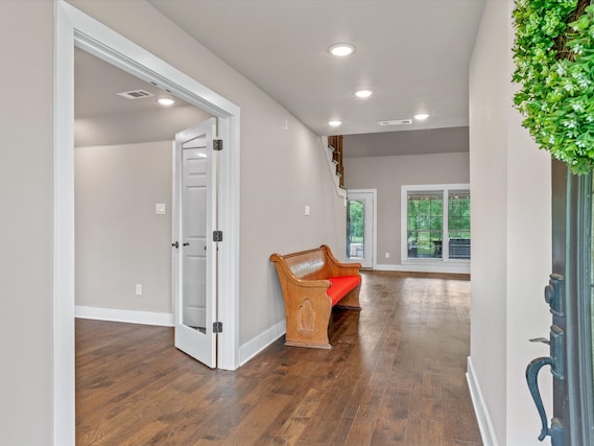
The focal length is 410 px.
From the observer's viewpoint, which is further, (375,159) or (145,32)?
(375,159)

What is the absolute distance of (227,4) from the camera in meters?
2.26

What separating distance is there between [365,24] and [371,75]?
0.88 metres

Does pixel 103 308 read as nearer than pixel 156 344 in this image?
No

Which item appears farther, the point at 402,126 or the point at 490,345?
the point at 402,126

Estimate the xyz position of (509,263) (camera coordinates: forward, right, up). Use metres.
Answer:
(1.65, 0.85, -0.16)

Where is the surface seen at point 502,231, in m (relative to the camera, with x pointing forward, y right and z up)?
(1.79, 0.89, -0.04)

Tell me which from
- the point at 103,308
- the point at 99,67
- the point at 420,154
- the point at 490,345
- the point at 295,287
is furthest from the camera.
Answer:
the point at 420,154

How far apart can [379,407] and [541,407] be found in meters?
1.75

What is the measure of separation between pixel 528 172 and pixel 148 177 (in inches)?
160

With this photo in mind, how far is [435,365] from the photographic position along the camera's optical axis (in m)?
3.32

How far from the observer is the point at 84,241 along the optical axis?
4931 mm

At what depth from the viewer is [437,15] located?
7.76 feet

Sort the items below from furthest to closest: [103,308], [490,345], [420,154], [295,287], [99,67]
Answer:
[420,154] → [103,308] → [295,287] → [99,67] → [490,345]

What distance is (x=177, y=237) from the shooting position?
379cm

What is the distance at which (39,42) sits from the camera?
1.60 metres

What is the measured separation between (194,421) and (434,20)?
2722mm

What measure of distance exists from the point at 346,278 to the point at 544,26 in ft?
15.6

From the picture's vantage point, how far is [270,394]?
8.98ft

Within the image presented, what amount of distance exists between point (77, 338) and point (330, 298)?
2.53m

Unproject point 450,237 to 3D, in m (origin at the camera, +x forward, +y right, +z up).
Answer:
(9.40, 3.49, -0.33)

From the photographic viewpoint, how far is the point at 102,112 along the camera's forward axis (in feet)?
14.8

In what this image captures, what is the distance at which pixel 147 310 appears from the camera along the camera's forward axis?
4.67 meters
